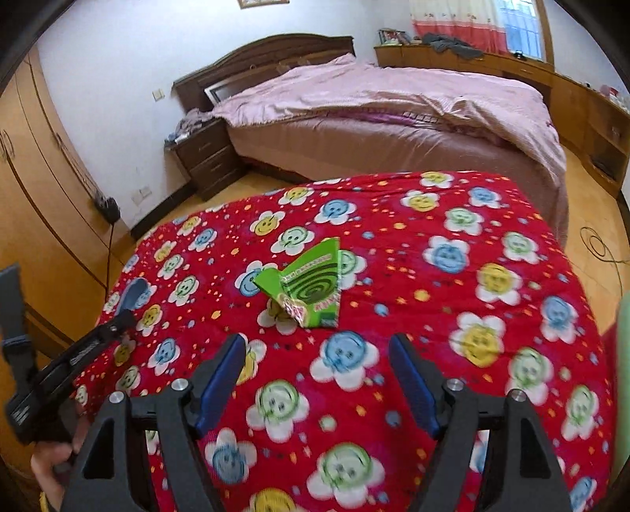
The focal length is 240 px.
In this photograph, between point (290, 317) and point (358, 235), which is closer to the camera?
point (290, 317)

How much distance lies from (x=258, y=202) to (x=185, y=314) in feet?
0.52

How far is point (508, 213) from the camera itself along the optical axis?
0.582 feet

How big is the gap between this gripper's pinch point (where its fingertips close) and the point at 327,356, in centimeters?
2.4

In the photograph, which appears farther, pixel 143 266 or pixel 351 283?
pixel 143 266

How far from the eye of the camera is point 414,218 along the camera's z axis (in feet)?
0.67

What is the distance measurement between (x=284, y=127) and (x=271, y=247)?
3.417 ft

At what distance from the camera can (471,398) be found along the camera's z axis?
0.06m

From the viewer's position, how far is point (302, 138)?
0.97 m

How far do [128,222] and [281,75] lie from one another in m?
1.77

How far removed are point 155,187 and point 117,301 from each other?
5.990ft

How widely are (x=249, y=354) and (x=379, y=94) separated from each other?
0.94m

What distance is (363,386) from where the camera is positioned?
0.13 meters

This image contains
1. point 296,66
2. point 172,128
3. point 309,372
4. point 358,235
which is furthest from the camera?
point 296,66

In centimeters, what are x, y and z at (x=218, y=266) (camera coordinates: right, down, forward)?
(-9.9, -0.7, 23.1)

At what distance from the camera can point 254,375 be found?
0.15m

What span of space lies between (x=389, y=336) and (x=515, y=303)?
9.8cm

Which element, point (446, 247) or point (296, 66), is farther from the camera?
point (296, 66)

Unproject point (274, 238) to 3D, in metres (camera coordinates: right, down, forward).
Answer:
(-0.041, -0.035, 0.233)

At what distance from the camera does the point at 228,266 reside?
22.7cm

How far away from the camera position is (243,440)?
0.12 metres

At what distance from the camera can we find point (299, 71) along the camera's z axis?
1.56m

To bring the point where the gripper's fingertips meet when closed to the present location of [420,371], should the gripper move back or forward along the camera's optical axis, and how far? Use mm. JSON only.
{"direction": "back", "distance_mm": 48}

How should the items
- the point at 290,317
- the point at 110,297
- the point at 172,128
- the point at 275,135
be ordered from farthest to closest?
the point at 172,128 → the point at 275,135 → the point at 110,297 → the point at 290,317

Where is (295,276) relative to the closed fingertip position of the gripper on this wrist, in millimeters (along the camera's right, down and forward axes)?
(-17, -34, 59)

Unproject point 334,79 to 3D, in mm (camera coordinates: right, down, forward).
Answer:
(139, -1423, 1348)

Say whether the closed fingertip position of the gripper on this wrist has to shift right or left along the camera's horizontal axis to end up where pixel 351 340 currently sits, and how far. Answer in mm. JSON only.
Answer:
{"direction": "right", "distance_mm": 21}
